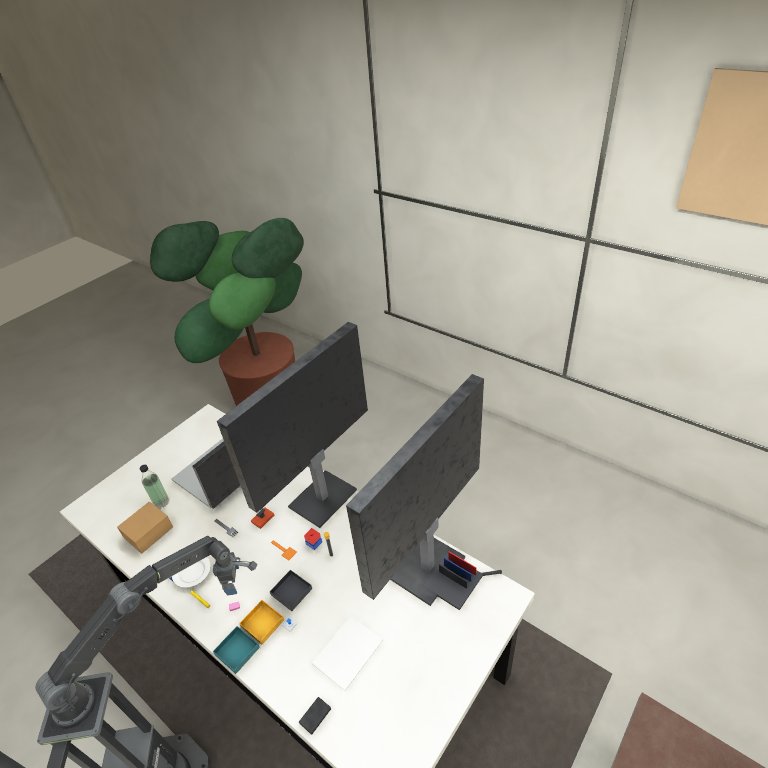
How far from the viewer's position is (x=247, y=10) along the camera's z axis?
3365 mm

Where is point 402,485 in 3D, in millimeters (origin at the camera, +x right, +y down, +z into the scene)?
(58, 316, 1751)

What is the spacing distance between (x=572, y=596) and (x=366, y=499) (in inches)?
72.76

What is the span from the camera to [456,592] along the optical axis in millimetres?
2198

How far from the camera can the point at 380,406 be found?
415.7cm

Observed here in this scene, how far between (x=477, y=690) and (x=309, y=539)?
868 millimetres

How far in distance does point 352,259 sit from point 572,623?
2684 millimetres

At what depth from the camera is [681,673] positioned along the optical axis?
2616mm

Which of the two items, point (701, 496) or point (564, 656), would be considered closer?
point (564, 656)

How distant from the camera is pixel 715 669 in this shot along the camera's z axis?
8.590 feet

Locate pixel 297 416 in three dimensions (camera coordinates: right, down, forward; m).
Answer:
(-0.337, 0.127, 2.193)

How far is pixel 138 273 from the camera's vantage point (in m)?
6.036

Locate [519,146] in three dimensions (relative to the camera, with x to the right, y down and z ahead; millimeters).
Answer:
(674, -1182, 2799)

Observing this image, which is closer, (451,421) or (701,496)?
(451,421)

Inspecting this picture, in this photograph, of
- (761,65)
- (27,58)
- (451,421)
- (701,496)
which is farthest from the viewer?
(27,58)

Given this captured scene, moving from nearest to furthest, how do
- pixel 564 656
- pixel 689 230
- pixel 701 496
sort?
pixel 689 230 → pixel 564 656 → pixel 701 496

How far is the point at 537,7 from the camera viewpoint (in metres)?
2.407

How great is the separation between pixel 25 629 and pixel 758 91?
13.782 feet

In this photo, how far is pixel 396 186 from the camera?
3414 millimetres

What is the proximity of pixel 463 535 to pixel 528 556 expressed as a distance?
377 millimetres

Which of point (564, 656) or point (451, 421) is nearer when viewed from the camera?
point (451, 421)

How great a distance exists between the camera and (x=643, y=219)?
2.627 metres

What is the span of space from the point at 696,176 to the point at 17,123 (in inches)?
261.67
